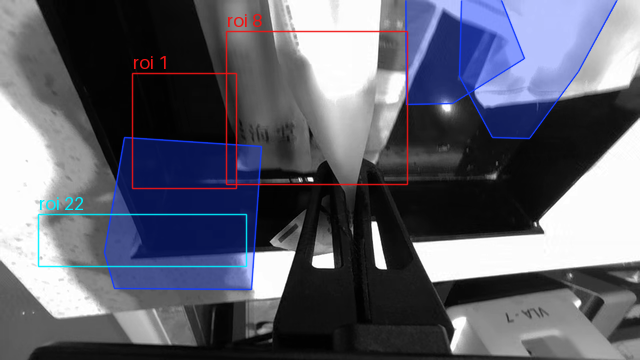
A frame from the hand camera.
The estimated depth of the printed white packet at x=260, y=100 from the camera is 4.9 inches.
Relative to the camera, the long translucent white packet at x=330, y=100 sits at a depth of 3.8 inches.
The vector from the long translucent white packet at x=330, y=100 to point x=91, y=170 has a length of 5.4 inches.
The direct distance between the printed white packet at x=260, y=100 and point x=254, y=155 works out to 1.1 inches.
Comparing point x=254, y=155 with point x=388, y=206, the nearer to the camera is point x=388, y=206.
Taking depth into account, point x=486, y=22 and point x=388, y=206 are 2.8 inches apart.
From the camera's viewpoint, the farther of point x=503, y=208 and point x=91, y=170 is point x=503, y=208.
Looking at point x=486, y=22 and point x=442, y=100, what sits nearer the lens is point x=486, y=22.
